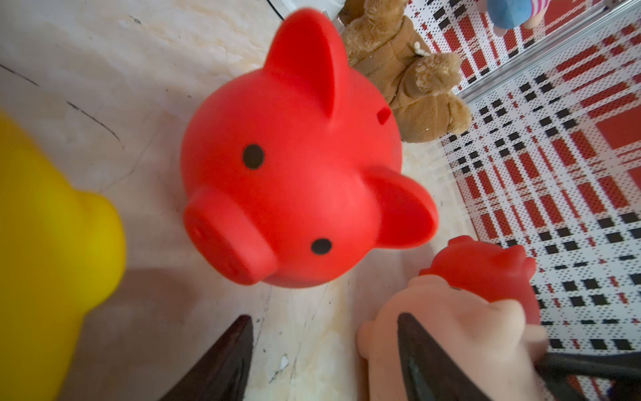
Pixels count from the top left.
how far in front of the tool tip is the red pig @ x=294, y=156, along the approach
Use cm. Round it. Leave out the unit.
1

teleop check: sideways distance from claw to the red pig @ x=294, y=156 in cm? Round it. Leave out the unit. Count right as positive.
-1

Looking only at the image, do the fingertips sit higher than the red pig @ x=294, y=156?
no

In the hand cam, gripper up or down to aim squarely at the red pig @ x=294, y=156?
up

